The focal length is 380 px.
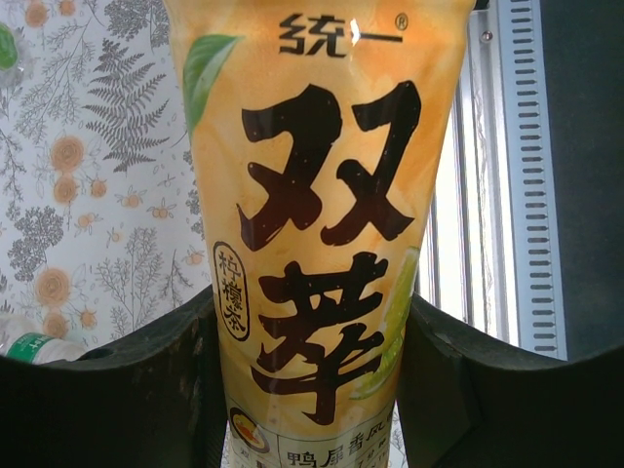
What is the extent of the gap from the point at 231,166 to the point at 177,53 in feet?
0.08

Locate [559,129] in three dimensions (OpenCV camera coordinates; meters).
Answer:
(0.242, -0.102, 0.364)

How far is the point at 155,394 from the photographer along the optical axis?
0.227ft

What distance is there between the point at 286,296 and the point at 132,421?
34mm

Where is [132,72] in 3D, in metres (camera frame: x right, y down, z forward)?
(-0.196, -0.181, 0.422)

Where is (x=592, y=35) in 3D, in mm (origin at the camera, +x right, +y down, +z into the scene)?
(277, -194, 369)

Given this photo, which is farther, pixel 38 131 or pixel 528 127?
pixel 38 131

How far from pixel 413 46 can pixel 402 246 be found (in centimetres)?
3.8

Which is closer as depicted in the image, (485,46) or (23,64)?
(485,46)

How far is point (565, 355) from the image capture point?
344mm

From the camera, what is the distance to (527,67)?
37.3 cm

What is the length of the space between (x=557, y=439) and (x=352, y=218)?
44 millimetres

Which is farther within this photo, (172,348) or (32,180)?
(32,180)

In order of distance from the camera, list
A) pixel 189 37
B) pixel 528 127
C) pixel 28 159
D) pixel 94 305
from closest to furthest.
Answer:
pixel 189 37, pixel 528 127, pixel 94 305, pixel 28 159

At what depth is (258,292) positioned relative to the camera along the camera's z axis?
0.08 metres

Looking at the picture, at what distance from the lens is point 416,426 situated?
0.330ft

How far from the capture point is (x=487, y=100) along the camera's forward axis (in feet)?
1.23

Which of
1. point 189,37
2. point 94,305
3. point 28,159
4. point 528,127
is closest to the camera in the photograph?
point 189,37

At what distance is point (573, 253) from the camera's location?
35.2 cm

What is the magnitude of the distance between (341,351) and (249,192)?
40mm

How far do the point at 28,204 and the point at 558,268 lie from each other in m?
0.55

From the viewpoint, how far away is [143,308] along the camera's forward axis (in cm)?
39.4

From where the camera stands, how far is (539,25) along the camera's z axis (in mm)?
376
